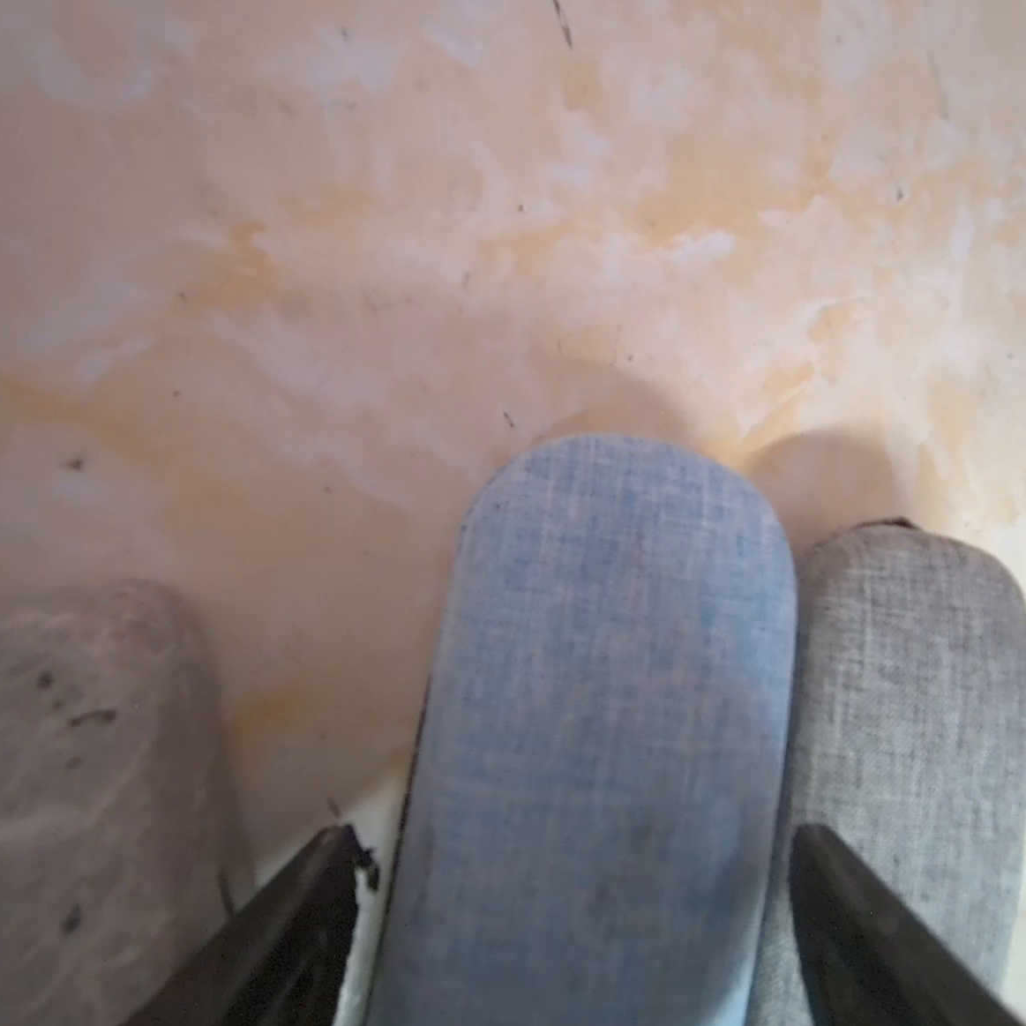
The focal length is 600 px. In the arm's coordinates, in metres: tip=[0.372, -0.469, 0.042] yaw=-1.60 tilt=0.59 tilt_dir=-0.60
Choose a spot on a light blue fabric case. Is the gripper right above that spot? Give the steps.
Light blue fabric case: pixel (594, 696)
Spot straight below the gripper: (566, 859)
Gap right in the image ~ 0.001 m
Gap up in the image ~ 0.027 m
Image right, in the arm's axes = (cos(yaw), sin(yaw)) = (cos(-1.60), sin(-1.60)) = (-0.029, -1.000)
Image up, in the arm's axes = (-sin(yaw), cos(yaw)) = (1.000, -0.029)
Move = gap right * image right + gap up * image up = 0.001 * (-0.029, -1.000) + 0.027 * (1.000, -0.029) = (0.027, -0.002) m
Target = tip + move = (0.372, -0.469) + (0.027, -0.002) = (0.399, -0.471) m
Distance to move = sqrt(0.027**2 + (-0.002)**2) = 0.027 m
Lined up (within 0.02 m)? 0.027 >= 0.02, so no
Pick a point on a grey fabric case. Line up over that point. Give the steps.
Grey fabric case: pixel (915, 696)
Spot straight below the gripper: (566, 859)
Gap right in the image ~ 0.064 m
Gap up in the image ~ 0.021 m
Image right, in the arm's axes = (cos(yaw), sin(yaw)) = (cos(-1.60), sin(-1.60)) = (-0.029, -1.000)
Image up, in the arm's axes = (-sin(yaw), cos(yaw)) = (1.000, -0.029)
Move = gap right * image right + gap up * image up = 0.064 * (-0.029, -1.000) + 0.021 * (1.000, -0.029) = (0.019, -0.065) m
Target = tip + move = (0.372, -0.469) + (0.019, -0.065) = (0.391, -0.534) m
Distance to move = sqrt(0.019**2 + (-0.065)**2) = 0.068 m
Lined up to begin with (within 0.02 m)? 0.068 >= 0.02, so no
